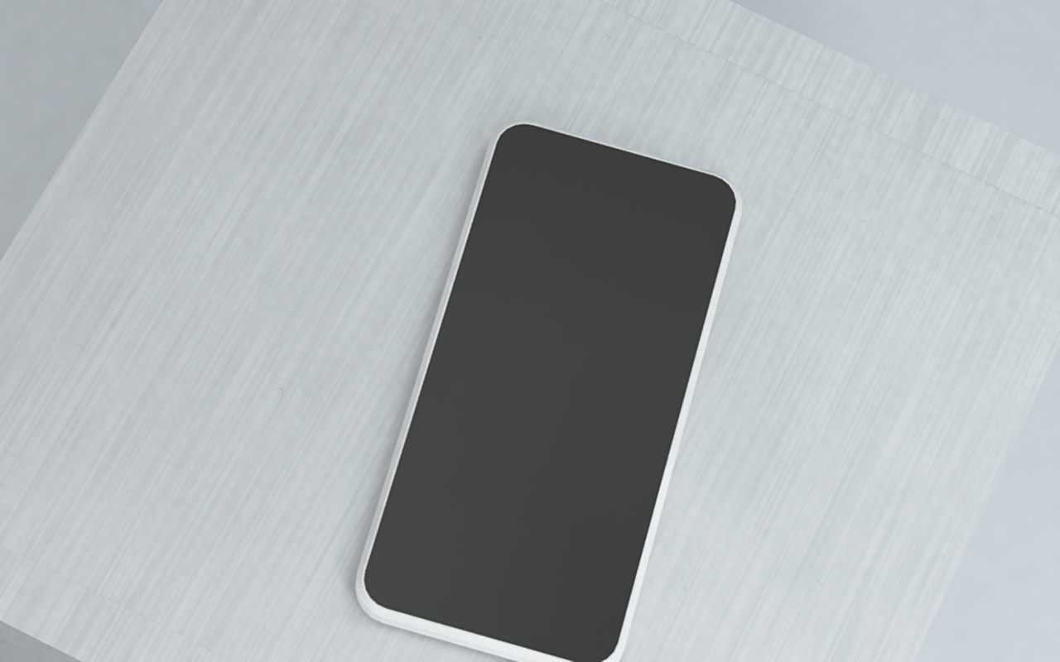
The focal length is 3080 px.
- lens-to-spot at (894, 7) distance: 126.5 cm.
- real distance the spot at (658, 606) to the phone located at (551, 399): 6.3 cm.
- depth of the spot at (721, 179): 86.1 cm.
- depth to the spot at (1040, 509): 118.7 cm.
- the spot at (93, 515) depth: 81.8 cm.
